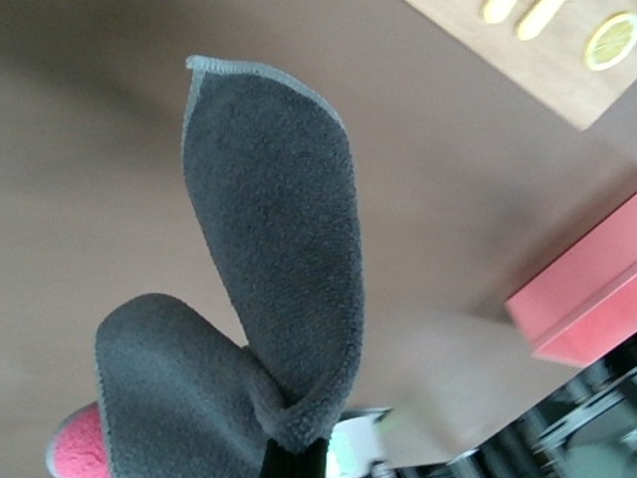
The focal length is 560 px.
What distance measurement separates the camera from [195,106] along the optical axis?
0.212m

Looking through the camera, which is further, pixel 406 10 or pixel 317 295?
pixel 406 10

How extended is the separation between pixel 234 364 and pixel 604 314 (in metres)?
1.051

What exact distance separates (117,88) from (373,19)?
204 mm

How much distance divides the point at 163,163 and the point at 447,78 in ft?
0.882

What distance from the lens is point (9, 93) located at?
38.7 centimetres

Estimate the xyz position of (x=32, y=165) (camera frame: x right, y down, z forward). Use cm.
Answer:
(-21.8, -5.6, 43.2)

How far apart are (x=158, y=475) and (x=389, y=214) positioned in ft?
1.640

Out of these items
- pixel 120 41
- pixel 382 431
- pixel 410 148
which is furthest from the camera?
pixel 382 431

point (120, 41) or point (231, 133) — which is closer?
point (231, 133)

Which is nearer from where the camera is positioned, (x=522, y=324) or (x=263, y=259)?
(x=263, y=259)

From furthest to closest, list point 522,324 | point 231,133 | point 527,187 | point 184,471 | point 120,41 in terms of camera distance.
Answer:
point 522,324 → point 527,187 → point 120,41 → point 231,133 → point 184,471

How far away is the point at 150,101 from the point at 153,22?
0.063m

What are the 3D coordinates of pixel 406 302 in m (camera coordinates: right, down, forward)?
(0.127, 0.092, 0.802)

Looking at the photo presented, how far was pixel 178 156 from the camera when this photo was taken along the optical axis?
47.8cm

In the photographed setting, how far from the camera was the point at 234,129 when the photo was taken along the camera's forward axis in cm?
20.2

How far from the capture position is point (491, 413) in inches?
54.58

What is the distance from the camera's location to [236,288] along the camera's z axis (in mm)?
186

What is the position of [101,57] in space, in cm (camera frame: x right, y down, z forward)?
(-15.0, -12.5, 39.3)

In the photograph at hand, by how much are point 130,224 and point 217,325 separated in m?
0.204

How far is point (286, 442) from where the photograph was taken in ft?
0.493

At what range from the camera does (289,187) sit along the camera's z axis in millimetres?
190

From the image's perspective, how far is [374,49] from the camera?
47.2cm
